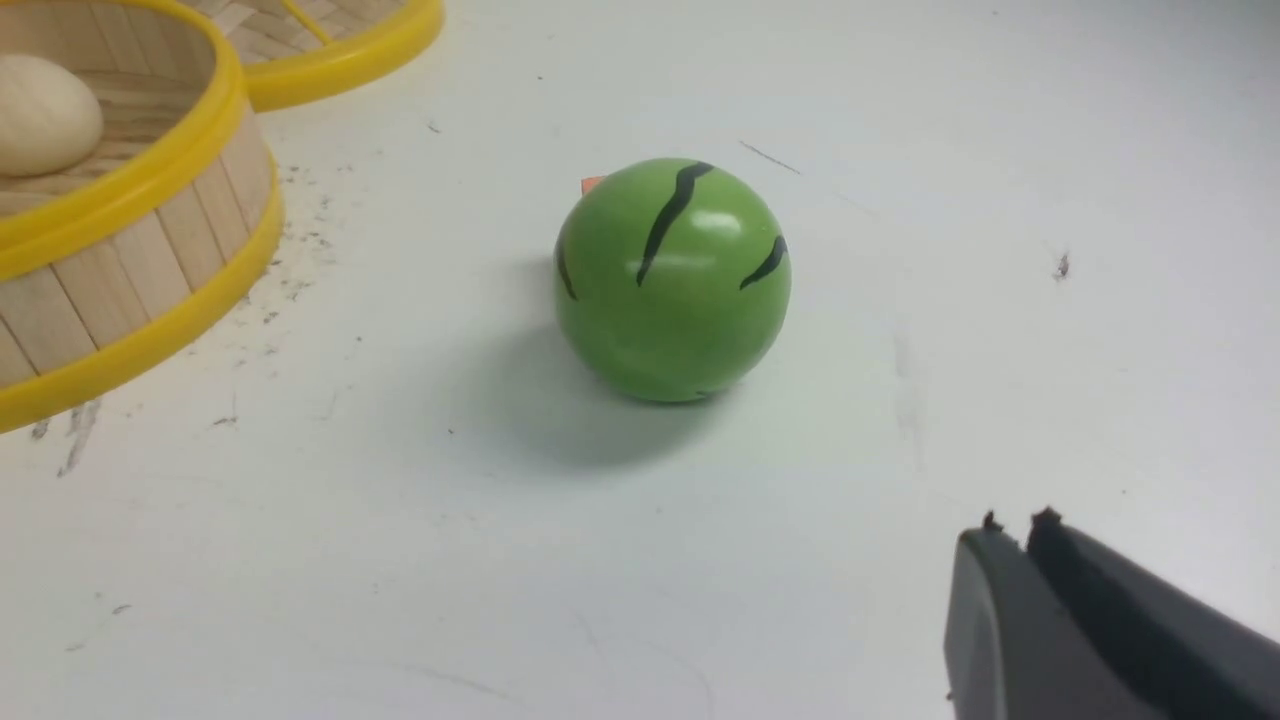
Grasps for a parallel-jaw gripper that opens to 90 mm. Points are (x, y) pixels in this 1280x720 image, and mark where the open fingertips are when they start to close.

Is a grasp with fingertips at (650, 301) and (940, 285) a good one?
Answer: No

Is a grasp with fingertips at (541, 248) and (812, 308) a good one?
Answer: Yes

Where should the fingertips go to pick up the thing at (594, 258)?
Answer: [[531, 286], [813, 275]]

